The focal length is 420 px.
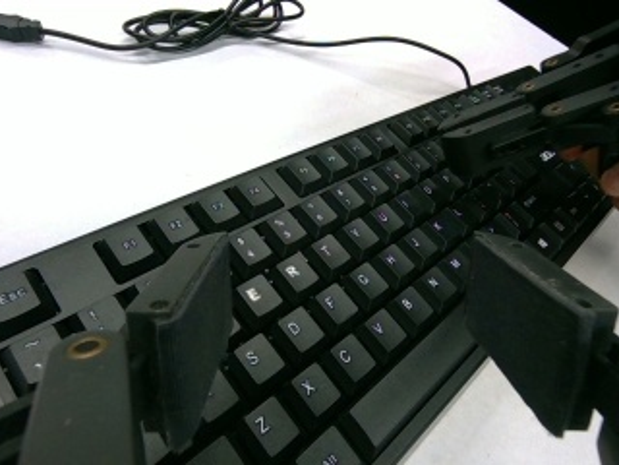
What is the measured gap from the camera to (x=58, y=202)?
17.9 cm

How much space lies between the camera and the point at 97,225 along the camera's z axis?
7.00 inches

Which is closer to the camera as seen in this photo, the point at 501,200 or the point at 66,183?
the point at 66,183

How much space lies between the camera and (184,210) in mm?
167

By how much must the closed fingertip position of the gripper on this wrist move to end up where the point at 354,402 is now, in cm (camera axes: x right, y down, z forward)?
(0.4, 5.2, 3.3)

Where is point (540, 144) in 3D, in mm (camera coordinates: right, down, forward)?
(106, -40, 189)

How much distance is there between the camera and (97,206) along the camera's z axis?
18.4cm

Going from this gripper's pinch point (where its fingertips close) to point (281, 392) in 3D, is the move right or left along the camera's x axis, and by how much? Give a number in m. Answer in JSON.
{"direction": "left", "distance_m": 0.021}

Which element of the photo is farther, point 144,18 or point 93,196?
point 144,18

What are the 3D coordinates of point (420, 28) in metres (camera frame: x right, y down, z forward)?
(0.105, -0.193, 0.394)

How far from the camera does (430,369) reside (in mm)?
160

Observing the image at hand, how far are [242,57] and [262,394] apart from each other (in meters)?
0.228

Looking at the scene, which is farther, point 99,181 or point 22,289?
point 99,181

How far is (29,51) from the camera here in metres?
0.231

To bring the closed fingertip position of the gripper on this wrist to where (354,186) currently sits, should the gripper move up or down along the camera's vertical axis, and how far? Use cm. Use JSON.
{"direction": "up", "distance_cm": 3.0}

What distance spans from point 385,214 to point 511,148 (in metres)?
0.067

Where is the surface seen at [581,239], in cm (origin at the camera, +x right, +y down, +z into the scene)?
(15.9, 0.4, 24.1)

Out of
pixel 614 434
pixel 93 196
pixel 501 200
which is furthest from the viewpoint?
pixel 501 200

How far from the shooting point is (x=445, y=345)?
16.8 centimetres

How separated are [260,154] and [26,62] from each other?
0.435ft

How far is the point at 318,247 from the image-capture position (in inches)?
6.90

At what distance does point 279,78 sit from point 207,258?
221mm

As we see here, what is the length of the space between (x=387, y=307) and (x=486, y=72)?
297 millimetres

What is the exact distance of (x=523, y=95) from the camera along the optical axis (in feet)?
0.664

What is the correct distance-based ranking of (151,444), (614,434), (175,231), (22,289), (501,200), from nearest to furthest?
1. (614,434)
2. (151,444)
3. (22,289)
4. (175,231)
5. (501,200)

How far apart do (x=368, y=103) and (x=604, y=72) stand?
140 millimetres

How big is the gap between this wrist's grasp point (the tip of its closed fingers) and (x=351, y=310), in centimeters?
5.4
